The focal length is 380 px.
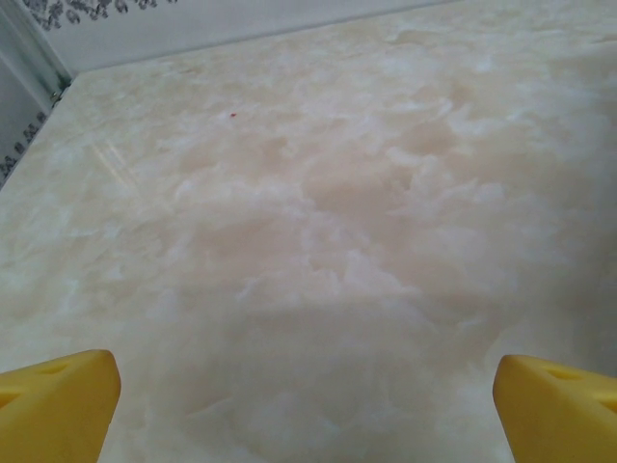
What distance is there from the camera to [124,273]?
0.24 meters

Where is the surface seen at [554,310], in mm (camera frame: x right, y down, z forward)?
(119, 35, 176)

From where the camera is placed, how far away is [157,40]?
0.45 metres

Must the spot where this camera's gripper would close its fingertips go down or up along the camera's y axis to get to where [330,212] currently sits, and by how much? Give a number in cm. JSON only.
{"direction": "up", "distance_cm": 4.8}

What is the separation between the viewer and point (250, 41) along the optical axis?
0.40 metres

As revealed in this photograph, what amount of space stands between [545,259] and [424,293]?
0.06 meters

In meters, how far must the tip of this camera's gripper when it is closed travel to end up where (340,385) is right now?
0.09

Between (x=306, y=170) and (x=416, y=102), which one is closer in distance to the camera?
(x=306, y=170)

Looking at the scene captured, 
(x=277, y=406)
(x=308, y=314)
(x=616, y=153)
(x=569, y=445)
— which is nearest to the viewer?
(x=569, y=445)

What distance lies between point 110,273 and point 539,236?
0.25 metres

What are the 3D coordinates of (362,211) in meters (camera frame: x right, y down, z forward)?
(0.037, -0.014, 0.234)

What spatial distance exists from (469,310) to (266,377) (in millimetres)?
104

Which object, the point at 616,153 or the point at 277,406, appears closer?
the point at 277,406

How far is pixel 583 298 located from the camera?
177 mm

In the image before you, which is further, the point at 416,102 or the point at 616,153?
the point at 416,102

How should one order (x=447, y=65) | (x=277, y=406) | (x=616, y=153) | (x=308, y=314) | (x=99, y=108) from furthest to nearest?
(x=99, y=108), (x=447, y=65), (x=616, y=153), (x=308, y=314), (x=277, y=406)

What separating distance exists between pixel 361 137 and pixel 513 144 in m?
0.10

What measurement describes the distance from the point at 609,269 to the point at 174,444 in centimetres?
22.3

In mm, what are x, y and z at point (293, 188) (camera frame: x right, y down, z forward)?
(-6, -31, 257)

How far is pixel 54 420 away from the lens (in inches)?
2.84

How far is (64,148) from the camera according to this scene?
34.3cm

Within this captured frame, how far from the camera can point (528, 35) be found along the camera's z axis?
1.037 ft

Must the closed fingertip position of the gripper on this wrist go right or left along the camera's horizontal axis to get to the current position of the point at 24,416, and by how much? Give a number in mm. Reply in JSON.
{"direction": "left", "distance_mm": 49}

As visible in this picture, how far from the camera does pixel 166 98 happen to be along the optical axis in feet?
1.19

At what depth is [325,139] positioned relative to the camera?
0.924 feet

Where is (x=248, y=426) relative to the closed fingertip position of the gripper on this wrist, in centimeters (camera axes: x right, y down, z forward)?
(-2.5, 5.2, 7.7)

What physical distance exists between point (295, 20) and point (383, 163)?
262 mm
